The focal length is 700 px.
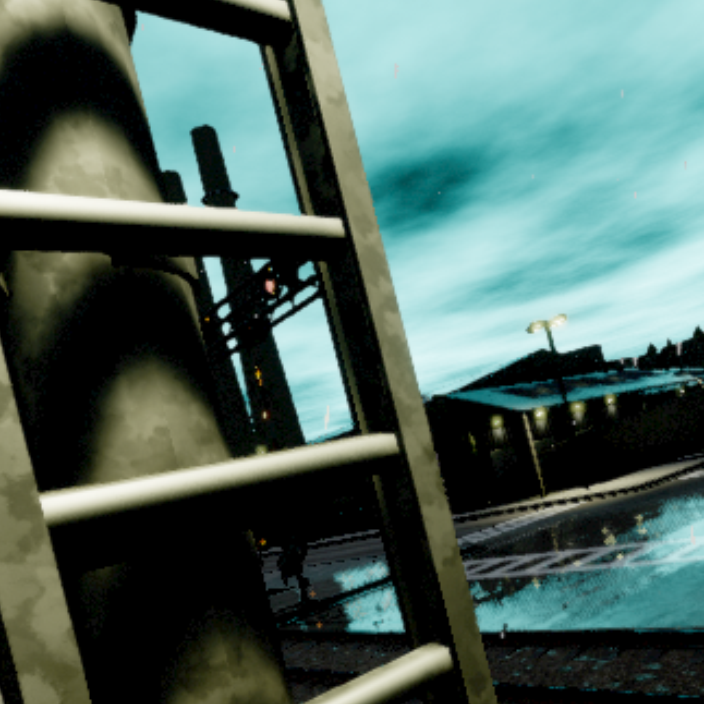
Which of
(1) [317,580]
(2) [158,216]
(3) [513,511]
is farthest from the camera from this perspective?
(3) [513,511]

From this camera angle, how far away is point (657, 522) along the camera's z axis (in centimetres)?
2116

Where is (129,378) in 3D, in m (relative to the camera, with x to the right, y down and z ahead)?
(-0.45, 0.07, 1.49)

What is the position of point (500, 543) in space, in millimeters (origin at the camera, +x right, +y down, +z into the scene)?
(5795, 7504, 25856)

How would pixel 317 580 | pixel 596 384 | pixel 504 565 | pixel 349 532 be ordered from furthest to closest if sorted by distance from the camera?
pixel 349 532, pixel 596 384, pixel 317 580, pixel 504 565

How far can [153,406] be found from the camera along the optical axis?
149 centimetres

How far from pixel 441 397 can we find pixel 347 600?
26.8m

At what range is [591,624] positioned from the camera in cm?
1122

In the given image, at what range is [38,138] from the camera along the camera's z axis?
62.1 inches

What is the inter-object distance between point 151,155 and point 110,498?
3.06 ft

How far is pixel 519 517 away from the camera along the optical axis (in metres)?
34.7

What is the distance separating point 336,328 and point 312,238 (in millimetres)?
203

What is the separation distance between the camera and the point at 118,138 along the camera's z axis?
65.4 inches

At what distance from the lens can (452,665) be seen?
138 cm

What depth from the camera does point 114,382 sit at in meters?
1.48

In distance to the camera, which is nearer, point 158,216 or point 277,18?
point 158,216

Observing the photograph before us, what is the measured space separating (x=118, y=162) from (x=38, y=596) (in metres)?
0.99

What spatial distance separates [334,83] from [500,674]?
31.7 ft

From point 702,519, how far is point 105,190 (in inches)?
845

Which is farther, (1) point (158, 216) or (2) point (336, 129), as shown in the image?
(2) point (336, 129)

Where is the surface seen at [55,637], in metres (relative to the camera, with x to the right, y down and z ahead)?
(-0.41, 0.40, 0.96)

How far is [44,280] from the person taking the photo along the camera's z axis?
1.52 m

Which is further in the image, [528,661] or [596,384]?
[596,384]
